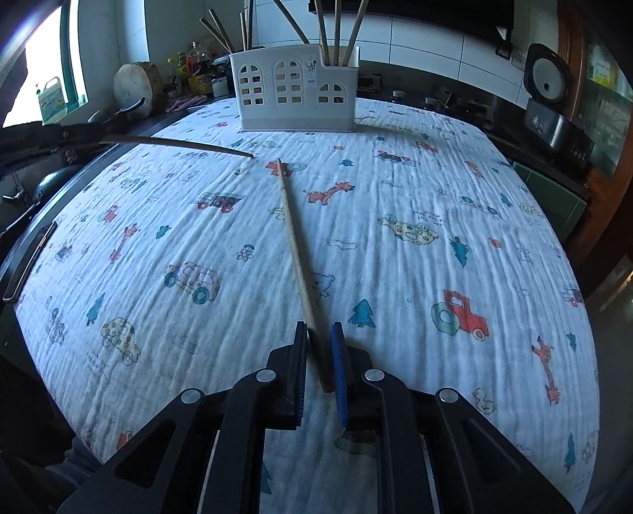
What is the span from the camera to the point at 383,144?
0.300 m

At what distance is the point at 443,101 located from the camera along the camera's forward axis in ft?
2.165

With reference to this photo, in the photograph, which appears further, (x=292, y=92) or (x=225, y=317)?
(x=292, y=92)

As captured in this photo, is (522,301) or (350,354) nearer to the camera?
(350,354)

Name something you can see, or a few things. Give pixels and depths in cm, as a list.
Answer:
- pale bamboo chopstick [295,244]: 17.0 cm

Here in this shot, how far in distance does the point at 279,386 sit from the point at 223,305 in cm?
8.2

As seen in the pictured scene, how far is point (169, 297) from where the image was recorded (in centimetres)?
14.5

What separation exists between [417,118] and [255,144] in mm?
366

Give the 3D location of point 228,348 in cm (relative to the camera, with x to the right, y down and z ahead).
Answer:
(-4.8, 4.4, 12.4)

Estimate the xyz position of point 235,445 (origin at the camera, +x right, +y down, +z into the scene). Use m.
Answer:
(-0.020, 0.045, 0.047)

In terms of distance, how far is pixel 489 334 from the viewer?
0.124 meters

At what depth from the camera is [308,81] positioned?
0.269 meters

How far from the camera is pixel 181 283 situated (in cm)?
15.3

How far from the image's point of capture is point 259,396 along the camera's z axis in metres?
0.068

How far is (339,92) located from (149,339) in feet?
1.192

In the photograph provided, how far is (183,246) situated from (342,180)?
16.0cm

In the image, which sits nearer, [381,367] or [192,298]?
[381,367]

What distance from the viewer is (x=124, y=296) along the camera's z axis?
145mm
